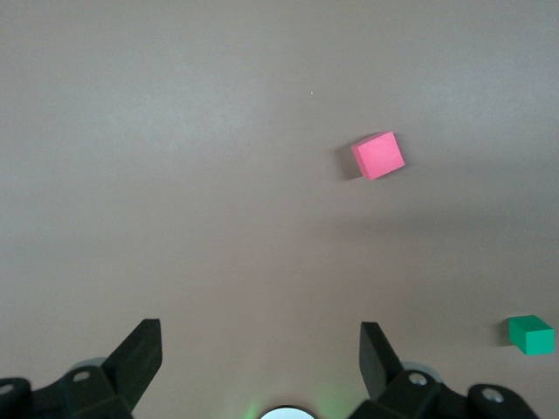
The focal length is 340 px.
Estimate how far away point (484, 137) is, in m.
0.584
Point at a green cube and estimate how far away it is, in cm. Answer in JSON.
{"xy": [530, 333], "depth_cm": 60.8}
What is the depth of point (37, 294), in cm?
67.7
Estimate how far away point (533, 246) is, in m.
0.625
